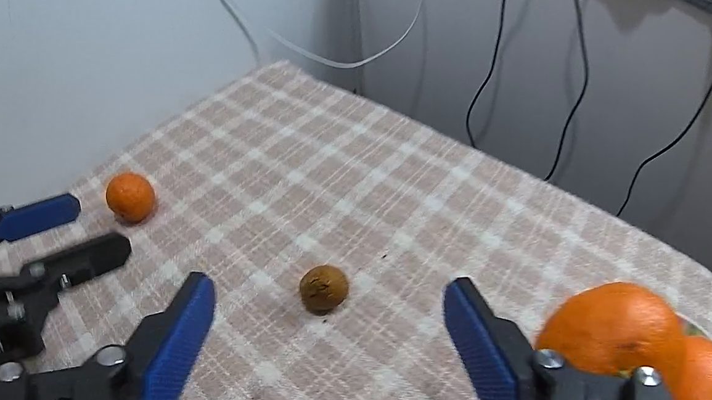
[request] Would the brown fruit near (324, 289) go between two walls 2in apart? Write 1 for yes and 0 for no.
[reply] 1
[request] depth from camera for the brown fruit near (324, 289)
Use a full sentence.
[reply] From the viewpoint of this photo, the brown fruit near (324, 289) is 7.8in away.
